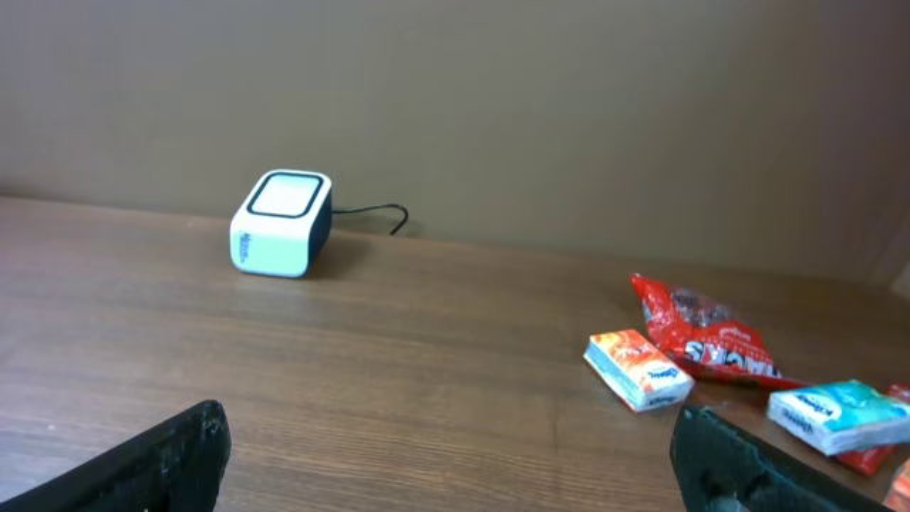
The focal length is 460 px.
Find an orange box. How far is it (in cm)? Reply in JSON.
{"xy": [636, 370], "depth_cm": 36.2}
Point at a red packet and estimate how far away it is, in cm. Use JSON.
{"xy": [697, 329], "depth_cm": 41.0}
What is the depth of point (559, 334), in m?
0.449
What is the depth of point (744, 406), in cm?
37.4
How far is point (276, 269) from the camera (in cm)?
50.3
